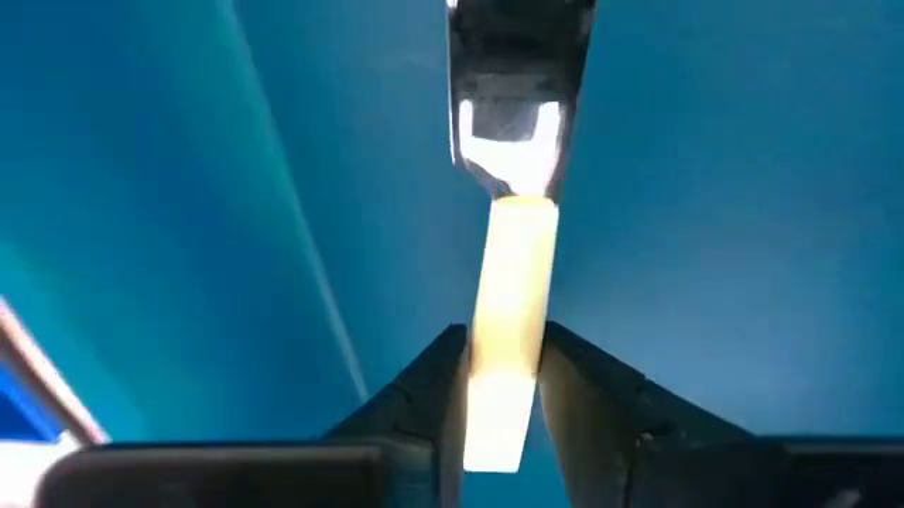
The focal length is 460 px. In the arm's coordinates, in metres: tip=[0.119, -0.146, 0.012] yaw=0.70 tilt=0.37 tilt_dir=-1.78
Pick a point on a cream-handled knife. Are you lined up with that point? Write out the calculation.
Cream-handled knife: at (509, 268)
Where the gripper would land: (498, 338)
Gap right in the image ~ 0.002 m
Gap up in the image ~ 0.022 m
Image right, in the arm's axes = (cos(yaw), sin(yaw)) = (cos(0.70), sin(0.70)) = (0.765, 0.644)
Image up, in the arm's axes = (-sin(yaw), cos(yaw)) = (-0.644, 0.765)
Move = gap right * image right + gap up * image up = 0.002 * (0.765, 0.644) + 0.022 * (-0.644, 0.765) = (-0.013, 0.018) m
Target = tip + move = (0.119, -0.146) + (-0.013, 0.018) = (0.106, -0.128) m
Length of the move = sqrt((-0.013)**2 + 0.018**2) = 0.022 m
Lined up (within 0.02 m)? 0.022 >= 0.02, so no
